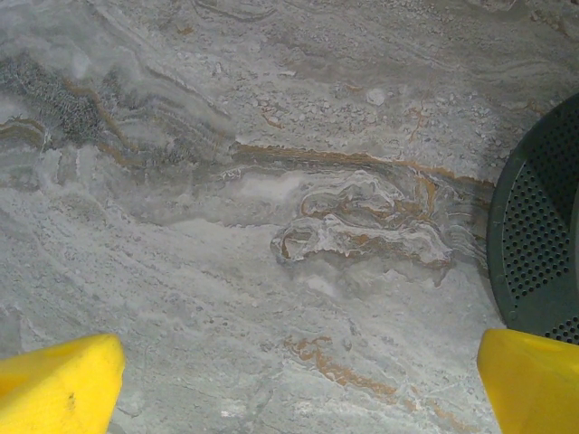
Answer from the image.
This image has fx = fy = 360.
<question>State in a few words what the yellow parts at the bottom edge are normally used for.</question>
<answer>Grasping and holding objects</answer>
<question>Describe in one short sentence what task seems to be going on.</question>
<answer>An open gripper is hovering over a marbled surface near a dark round object with holes, though its exact goal is unclear.</answer>
<question>How much approach distance remains between the fingertips and the spot located at (534, 217)? (Unit: cm)</question>
<answer>11.5</answer>
<question>left/right distance from the fingertips to the spot located at (534, 217)
(Unit: cm)</question>
<answer>13.6 right</answer>
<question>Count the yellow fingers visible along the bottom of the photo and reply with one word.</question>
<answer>Two</answer>
